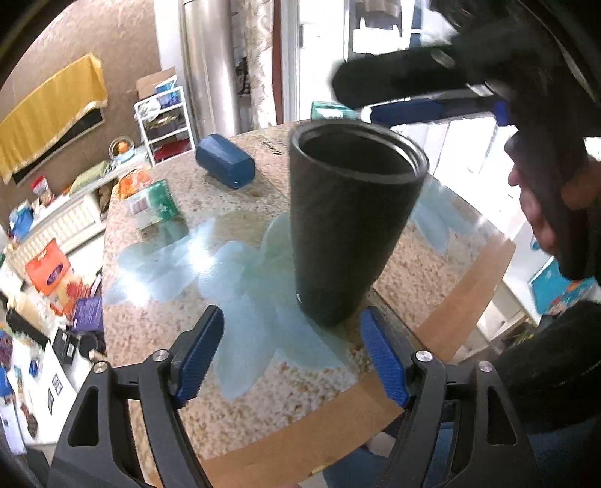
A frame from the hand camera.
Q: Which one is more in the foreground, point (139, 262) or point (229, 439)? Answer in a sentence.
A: The closer one is point (229, 439).
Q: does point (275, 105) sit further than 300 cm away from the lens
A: No.
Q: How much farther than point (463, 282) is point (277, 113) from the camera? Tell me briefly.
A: 126.8 cm more distance.
